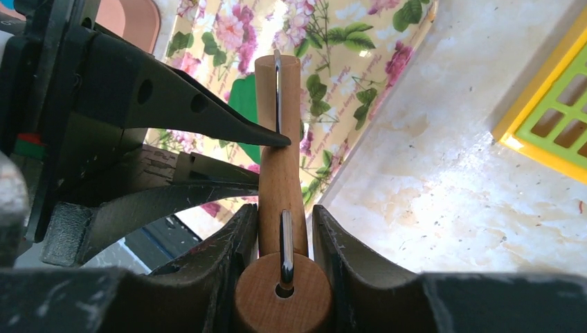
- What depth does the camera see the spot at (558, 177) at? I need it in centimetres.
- 21.9 cm from the camera.
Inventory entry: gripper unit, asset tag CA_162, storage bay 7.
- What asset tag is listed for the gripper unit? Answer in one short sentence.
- The asset tag listed is CA_162.
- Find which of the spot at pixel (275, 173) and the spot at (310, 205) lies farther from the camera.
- The spot at (310, 205) is further.
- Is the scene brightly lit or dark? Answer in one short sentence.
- The scene is brightly lit, with a shiny glare on the pale surface.
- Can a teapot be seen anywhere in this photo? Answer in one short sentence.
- No, there is no teapot in view.
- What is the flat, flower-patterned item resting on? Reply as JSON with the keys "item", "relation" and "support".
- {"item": "flat flower-patterned item", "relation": "on", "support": "pale speckled surface"}
